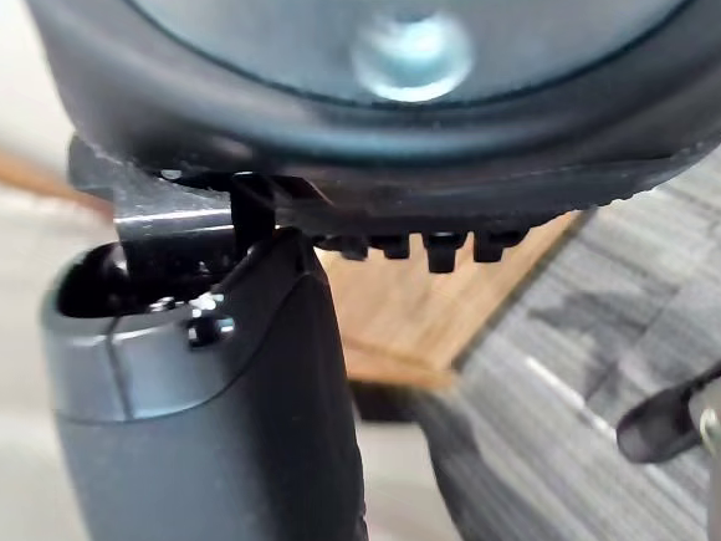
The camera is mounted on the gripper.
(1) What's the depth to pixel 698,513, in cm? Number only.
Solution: 45.3
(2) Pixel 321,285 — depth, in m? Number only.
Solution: 0.073
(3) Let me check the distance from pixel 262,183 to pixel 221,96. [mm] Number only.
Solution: 18
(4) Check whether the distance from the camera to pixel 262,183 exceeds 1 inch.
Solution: yes
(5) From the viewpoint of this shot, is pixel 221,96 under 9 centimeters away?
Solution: yes
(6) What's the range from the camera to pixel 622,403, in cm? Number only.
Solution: 51.9
